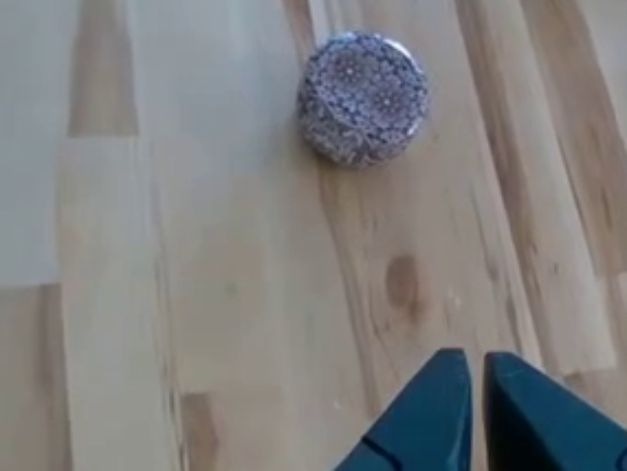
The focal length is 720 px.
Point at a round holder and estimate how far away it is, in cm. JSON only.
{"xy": [364, 95], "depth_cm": 34.0}
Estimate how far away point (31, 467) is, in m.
0.287
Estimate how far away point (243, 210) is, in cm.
34.6
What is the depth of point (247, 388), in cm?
32.2
